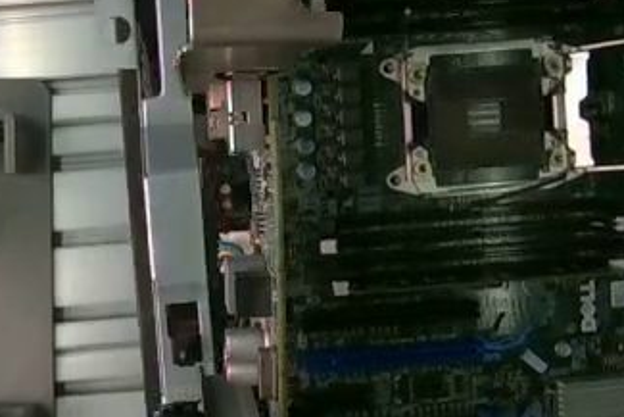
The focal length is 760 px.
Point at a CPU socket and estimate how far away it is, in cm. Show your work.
Pixel: (480, 102)
Opposite edges: (404, 121), (563, 113)
Size in pixels = sqrt((563 - 404)^2 + (121 - 113)^2) = 159 px
Actual size: about 8.0 cm
Distance = focal length * actual size / size in pixels = 760 * 8.0 / 159 = 38.2 cm
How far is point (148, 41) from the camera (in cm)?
24.1
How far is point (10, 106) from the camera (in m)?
0.39
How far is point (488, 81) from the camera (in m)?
0.38
